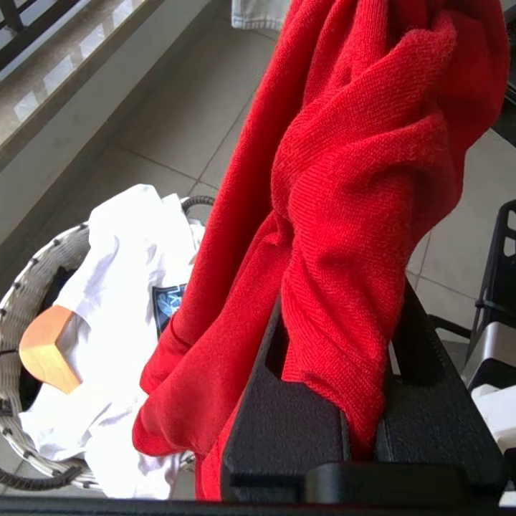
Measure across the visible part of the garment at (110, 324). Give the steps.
True span ≈ 39.0 cm
Endpoints: (96, 478), (123, 192)
Span in the image = √((123 − 96)² + (478 − 192)²) = 287 px
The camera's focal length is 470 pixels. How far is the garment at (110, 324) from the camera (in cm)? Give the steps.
Distance = focal length × true span ÷ span in the image = 470 × 39.0 ÷ 287 = 63.9 cm
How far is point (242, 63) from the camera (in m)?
1.397
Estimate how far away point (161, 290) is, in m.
0.659
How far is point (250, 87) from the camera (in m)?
1.359
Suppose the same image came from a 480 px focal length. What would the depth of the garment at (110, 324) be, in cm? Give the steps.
Distance = focal length × true span ÷ span in the image = 480 × 39.0 ÷ 287 = 65.2 cm
